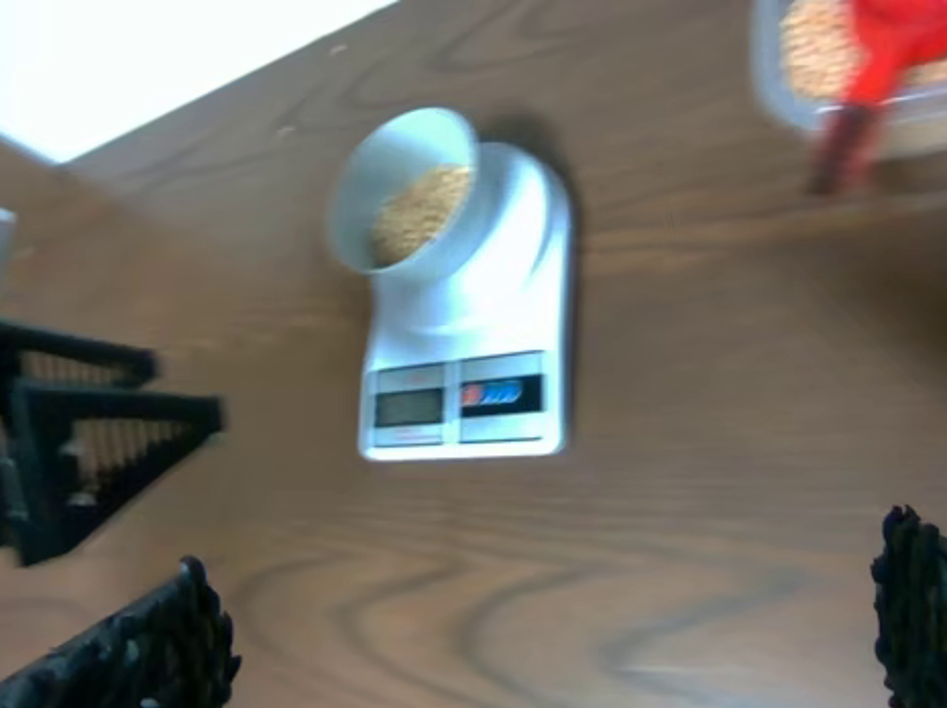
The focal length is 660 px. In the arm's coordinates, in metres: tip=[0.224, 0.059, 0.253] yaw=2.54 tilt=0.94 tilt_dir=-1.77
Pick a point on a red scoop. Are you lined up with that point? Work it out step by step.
Red scoop: at (911, 31)
Going straight down, the gripper lands at: (797, 637)
Gap right in the image: about 0.098 m
Gap up in the image: about 0.251 m
Image right, in the arm's axes = (cos(yaw), sin(yaw)) = (cos(2.54), sin(2.54)) = (-0.824, 0.566)
Image up, in the arm's axes = (-sin(yaw), cos(yaw)) = (-0.566, -0.824)
Move = gap right * image right + gap up * image up = 0.098 * (-0.824, 0.566) + 0.251 * (-0.566, -0.824) = (-0.223, -0.151) m
Target = tip + move = (0.224, 0.059) + (-0.223, -0.151) = (0.001, -0.092) m
Distance to move = sqrt((-0.223)^2 + (-0.151)^2) = 0.269 m
Lined up (within 0.02 m)? 0.269 >= 0.02, so no
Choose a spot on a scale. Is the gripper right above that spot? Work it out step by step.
Scale: at (467, 348)
Going straight down, the gripper lands at: (797, 637)
Gap right in the image: about -0.176 m
Gap up in the image: about 0.177 m
Image right, in the arm's axes = (cos(yaw), sin(yaw)) = (cos(2.54), sin(2.54)) = (-0.824, 0.566)
Image up, in the arm's axes = (-sin(yaw), cos(yaw)) = (-0.566, -0.824)
Move = gap right * image right + gap up * image up = -0.176 * (-0.824, 0.566) + 0.177 * (-0.566, -0.824) = (0.045, -0.245) m
Target = tip + move = (0.224, 0.059) + (0.045, -0.245) = (0.269, -0.186) m
Distance to move = sqrt(0.045^2 + (-0.245)^2) = 0.249 m
Lined up (within 0.02 m)? 0.249 >= 0.02, so no
